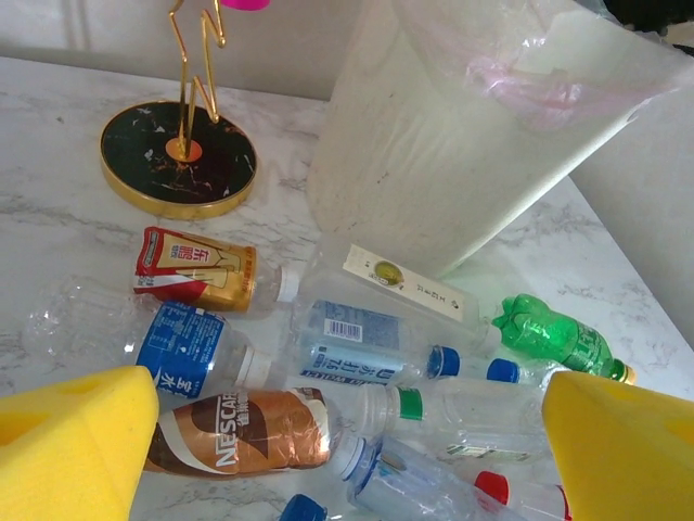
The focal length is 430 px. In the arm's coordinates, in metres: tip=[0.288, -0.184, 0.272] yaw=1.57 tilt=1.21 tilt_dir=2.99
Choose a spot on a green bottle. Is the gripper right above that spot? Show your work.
Green bottle: pixel (536, 331)
Where the gripper would land: (208, 519)
Error right in the image ≈ 0.288 m
Error up in the image ≈ 0.176 m
Image right, in the arm's axes = (cos(yaw), sin(yaw)) = (cos(1.57), sin(1.57)) = (0.001, 1.000)
Image up, in the arm's axes = (-sin(yaw), cos(yaw)) = (-1.000, 0.001)
Move = error right * image right + error up * image up = 0.288 * (0.001, 1.000) + 0.176 * (-1.000, 0.001) = (-0.176, 0.288) m
New position = tip + move = (0.288, -0.184) + (-0.176, 0.288) = (0.112, 0.104) m
Length of the move = sqrt((-0.176)^2 + 0.288^2) = 0.338 m
Lined up (within 0.02 m)? 0.338 >= 0.02, so no
